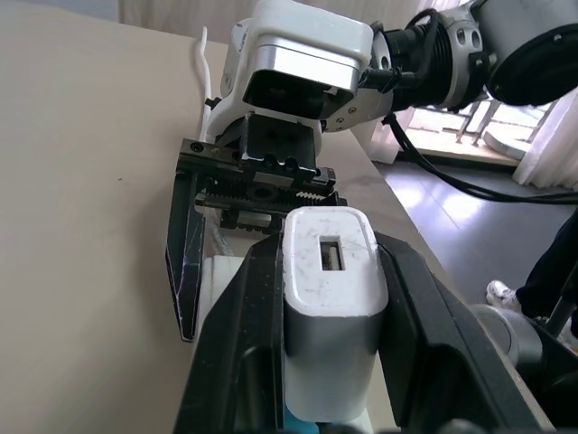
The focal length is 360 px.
camera to the small white boxy plastic charger at (327,290) distance pls
[A] 33 millimeters [B] 73 millimeters
B
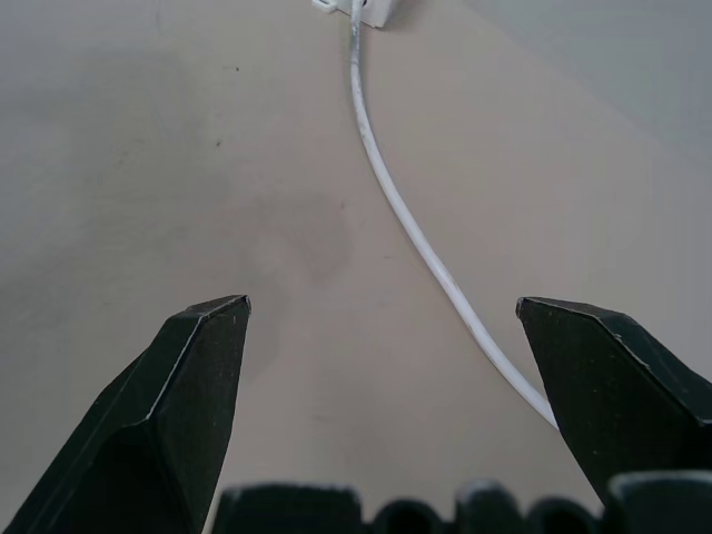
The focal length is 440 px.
camera to the spot at pixel (285,228) distance pls
[A] 446 millimeters [B] 215 millimeters
B
